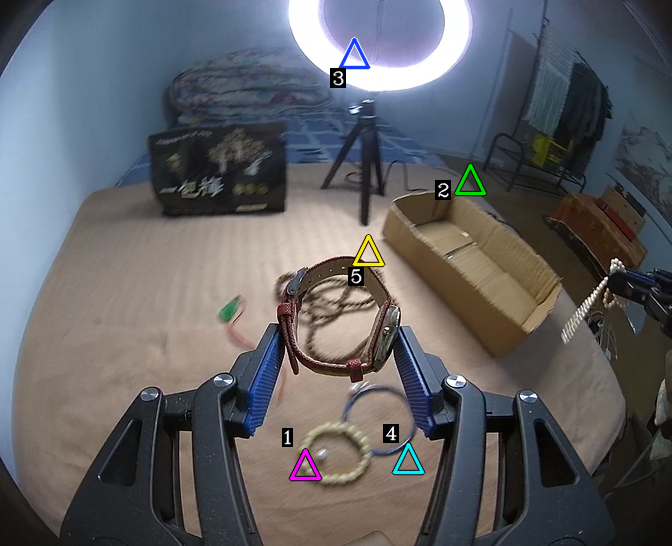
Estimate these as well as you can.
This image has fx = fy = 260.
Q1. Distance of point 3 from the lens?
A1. 10.9 inches

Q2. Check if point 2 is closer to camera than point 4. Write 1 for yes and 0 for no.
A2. 0

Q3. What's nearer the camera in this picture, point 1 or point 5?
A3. Point 1

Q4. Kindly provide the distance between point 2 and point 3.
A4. 63.6 inches

